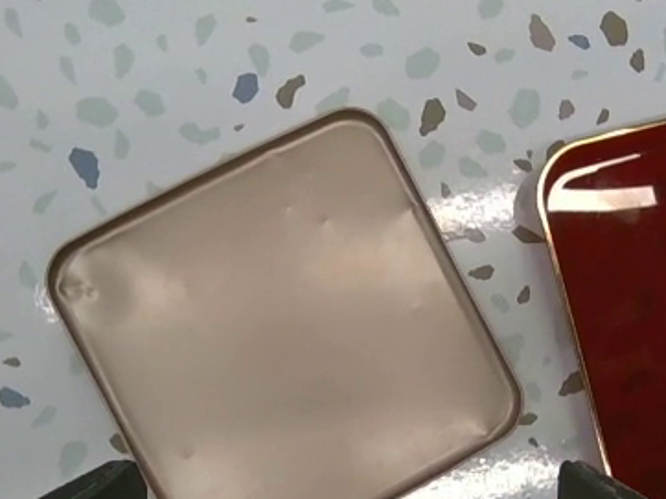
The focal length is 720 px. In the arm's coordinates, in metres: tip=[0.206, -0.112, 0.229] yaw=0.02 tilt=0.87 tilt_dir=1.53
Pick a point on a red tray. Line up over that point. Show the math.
Red tray: at (652, 260)
Spot straight below the gripper: (333, 414)
Gap right in the picture ≈ 0.168 m
Gap up in the picture ≈ 0.081 m
Picture right, in the arm's axes = (cos(yaw), sin(yaw)) = (cos(0.02), sin(0.02)) = (1.000, 0.020)
Picture up, in the arm's axes = (-sin(yaw), cos(yaw)) = (-0.020, 1.000)
Move = gap right × picture right + gap up × picture up = 0.168 × (1.000, 0.020) + 0.081 × (-0.020, 1.000) = (0.166, 0.084) m
Goal = tip + move = (0.206, -0.112) + (0.166, 0.084) = (0.372, -0.028) m
Length of the move = √(0.166² + 0.084²) = 0.186 m
Lined up already (within 0.02 m)? 0.186 ≥ 0.02, so no
